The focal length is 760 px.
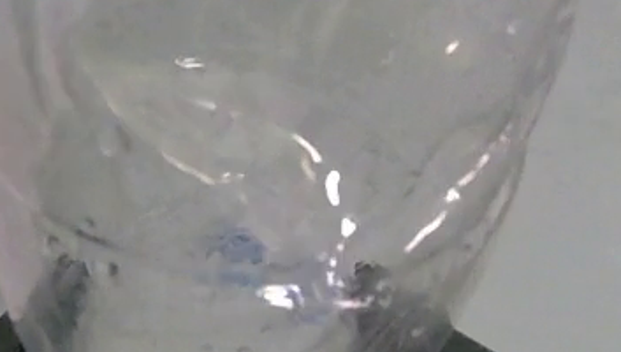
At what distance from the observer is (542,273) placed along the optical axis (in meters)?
0.298

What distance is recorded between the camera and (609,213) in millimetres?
289

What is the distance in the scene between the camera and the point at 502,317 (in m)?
0.303

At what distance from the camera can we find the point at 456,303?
0.318 meters

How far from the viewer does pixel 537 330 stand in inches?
11.78

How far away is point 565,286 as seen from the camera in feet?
0.968

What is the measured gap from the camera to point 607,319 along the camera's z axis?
291 mm
